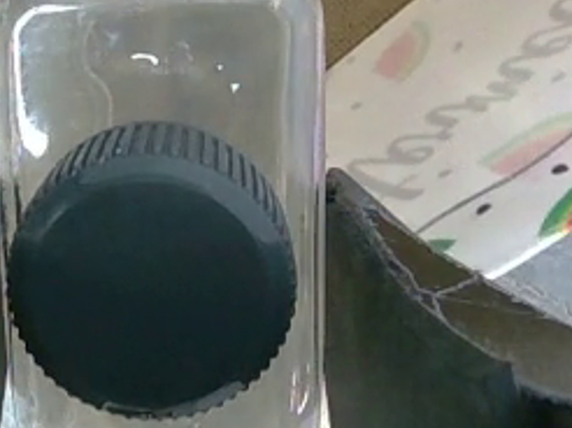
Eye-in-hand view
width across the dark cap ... 37 mm
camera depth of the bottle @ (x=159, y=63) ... 136 mm
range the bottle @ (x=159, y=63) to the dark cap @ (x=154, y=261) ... 33 mm
